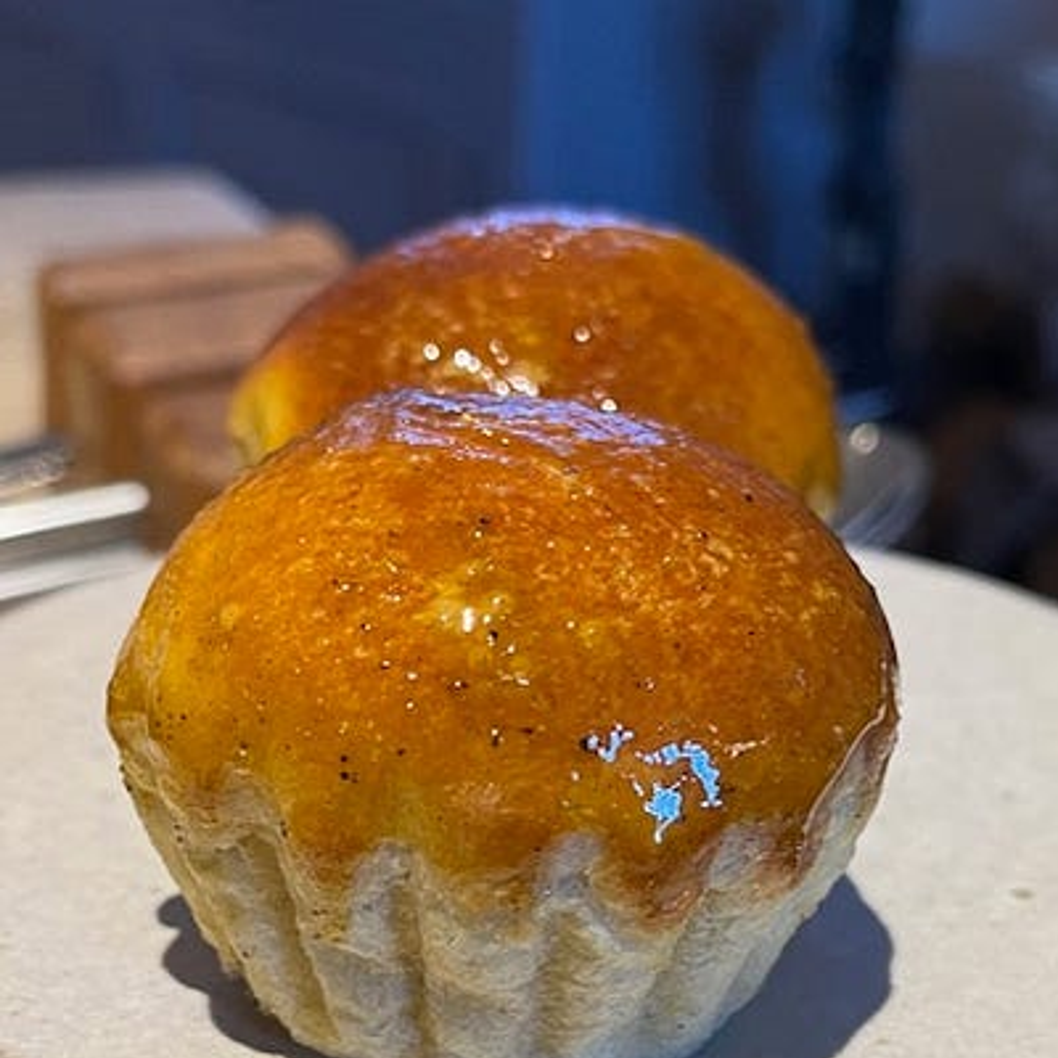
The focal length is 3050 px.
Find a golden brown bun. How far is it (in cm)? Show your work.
Position in the image: (506, 731)
Edge pixels: (115, 731), (892, 731)
Span in the image = 892 - 115 = 777 px
True span ≈ 7.4 cm
Distance = focal length · true span / span in the image = 3050 · 7.4 / 777 = 29.0 cm
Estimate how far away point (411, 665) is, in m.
0.283
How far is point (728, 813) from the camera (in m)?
0.287
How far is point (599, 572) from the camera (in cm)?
28.8
